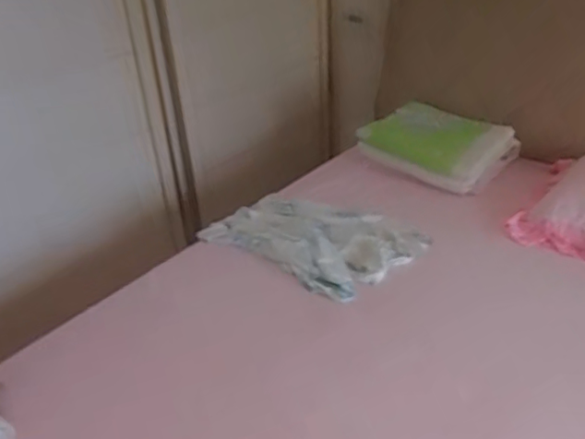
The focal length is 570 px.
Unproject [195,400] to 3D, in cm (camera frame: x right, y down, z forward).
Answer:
(-27.4, 51.0, 160.8)

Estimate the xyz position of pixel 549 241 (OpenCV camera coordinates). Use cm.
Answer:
(67.7, 5.7, 150.5)

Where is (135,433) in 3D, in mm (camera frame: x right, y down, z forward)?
(-423, 574, 1536)

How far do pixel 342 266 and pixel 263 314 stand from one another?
0.31 m

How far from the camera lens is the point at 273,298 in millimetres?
1578

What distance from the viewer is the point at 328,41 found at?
8.202 feet

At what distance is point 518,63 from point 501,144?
0.27 metres

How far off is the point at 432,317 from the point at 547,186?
51.6 cm

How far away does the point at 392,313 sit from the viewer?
1569 millimetres

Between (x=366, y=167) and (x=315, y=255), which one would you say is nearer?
(x=315, y=255)

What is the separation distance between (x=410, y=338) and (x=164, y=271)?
2.151 ft

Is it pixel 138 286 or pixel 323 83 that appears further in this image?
pixel 323 83

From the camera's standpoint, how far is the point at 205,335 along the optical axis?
5.223 ft

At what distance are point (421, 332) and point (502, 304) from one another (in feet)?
0.73

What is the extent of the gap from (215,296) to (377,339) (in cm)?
45.5

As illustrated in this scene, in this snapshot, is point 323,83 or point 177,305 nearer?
point 177,305

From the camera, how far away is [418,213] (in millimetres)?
1687

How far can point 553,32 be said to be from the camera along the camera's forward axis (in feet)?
5.71

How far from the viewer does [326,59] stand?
252.5 cm

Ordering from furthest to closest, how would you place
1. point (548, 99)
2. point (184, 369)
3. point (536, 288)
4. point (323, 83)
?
point (323, 83) > point (548, 99) > point (184, 369) > point (536, 288)

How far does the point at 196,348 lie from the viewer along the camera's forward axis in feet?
5.23

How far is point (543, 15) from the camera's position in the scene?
175.0 centimetres

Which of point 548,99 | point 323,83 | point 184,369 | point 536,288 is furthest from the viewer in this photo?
point 323,83
